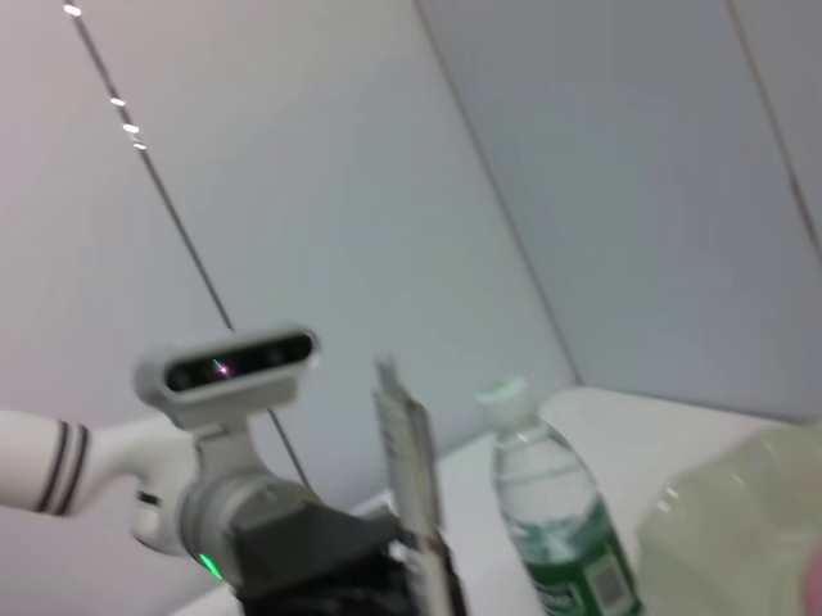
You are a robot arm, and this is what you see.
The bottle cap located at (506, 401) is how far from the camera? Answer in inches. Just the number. 17.1
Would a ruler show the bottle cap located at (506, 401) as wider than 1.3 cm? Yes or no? yes
